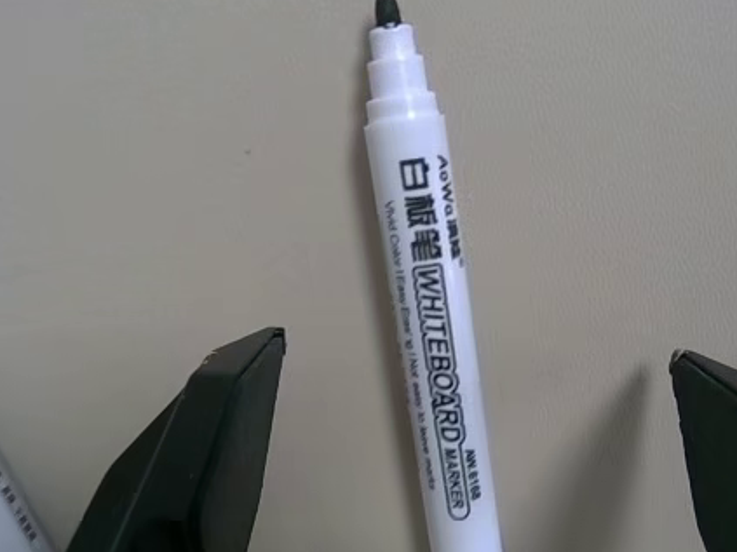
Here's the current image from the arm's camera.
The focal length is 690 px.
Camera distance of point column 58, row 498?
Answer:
14.6cm
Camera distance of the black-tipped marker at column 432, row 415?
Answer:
12.9cm
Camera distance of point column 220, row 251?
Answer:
13.5cm
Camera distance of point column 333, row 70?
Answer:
12.9cm
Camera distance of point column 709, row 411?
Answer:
10.3cm
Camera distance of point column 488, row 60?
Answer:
12.8cm
